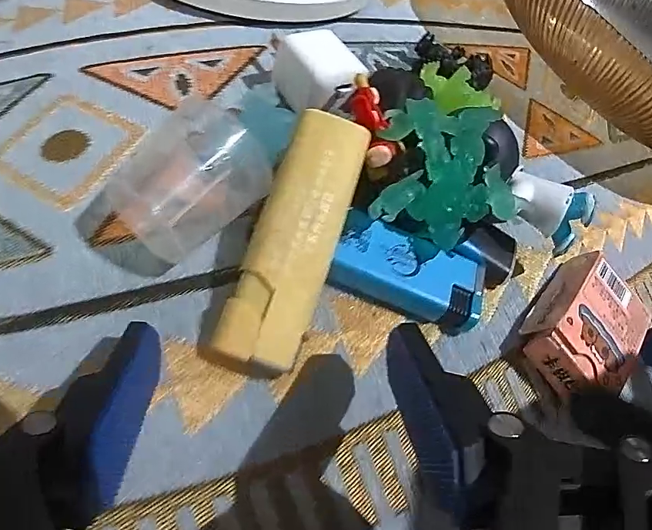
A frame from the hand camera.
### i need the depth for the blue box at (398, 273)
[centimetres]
15.0 cm or so.

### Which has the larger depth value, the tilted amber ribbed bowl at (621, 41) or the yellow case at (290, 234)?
The tilted amber ribbed bowl is the farther one.

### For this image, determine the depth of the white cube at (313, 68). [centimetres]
Roughly 16.7 cm.

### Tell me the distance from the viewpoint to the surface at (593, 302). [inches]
That's 6.3 in.

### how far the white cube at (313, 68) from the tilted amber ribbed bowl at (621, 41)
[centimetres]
Around 16.0 cm.

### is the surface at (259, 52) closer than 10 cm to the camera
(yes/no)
no

